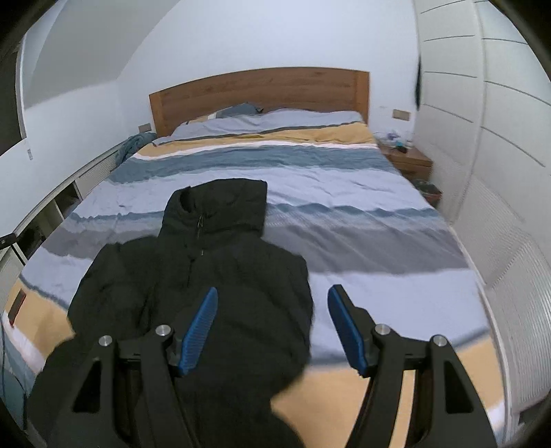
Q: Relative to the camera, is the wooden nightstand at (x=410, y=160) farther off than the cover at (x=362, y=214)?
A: Yep.
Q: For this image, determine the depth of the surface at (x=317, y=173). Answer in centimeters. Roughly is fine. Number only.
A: 80
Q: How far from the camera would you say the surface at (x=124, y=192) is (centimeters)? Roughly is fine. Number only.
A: 85
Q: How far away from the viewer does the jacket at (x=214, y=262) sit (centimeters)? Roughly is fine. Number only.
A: 41
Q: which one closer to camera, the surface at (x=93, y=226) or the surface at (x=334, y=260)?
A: surface at (x=334, y=260)
